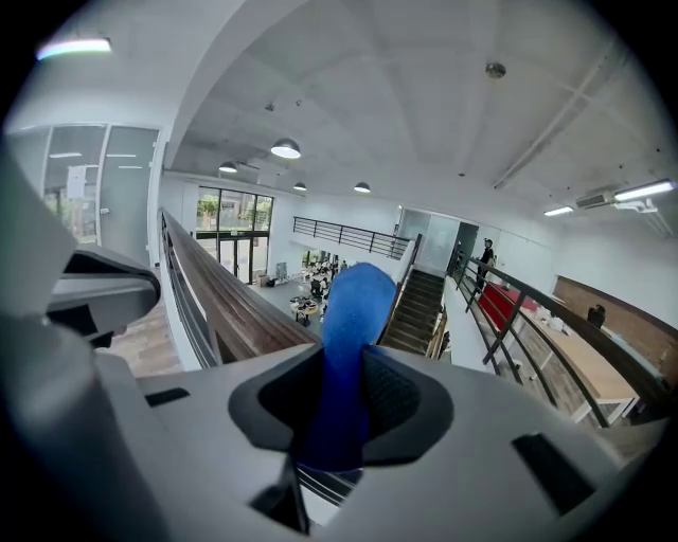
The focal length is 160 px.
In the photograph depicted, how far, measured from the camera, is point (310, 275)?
10152 mm

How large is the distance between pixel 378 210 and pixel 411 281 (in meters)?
3.123

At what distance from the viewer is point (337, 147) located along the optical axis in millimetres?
4346

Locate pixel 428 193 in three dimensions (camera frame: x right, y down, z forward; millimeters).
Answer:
(3011, -2495, 4860)

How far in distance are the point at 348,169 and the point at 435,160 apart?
3353 millimetres

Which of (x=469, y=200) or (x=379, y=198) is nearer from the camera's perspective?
(x=469, y=200)

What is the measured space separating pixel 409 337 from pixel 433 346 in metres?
0.718

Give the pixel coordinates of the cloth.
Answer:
[355,319]

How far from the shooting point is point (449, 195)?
453.0cm

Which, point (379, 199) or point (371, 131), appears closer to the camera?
point (371, 131)

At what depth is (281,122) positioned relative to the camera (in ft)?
10.064

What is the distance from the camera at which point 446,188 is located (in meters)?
4.528

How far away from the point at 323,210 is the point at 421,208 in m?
4.472

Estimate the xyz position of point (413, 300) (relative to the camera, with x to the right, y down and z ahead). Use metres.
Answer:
(2.263, 1.101, 4.695)

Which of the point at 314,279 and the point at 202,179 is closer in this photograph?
the point at 202,179

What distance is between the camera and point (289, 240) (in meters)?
8.619

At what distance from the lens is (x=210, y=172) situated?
4253mm

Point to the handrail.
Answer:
(217, 297)

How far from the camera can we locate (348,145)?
4161mm
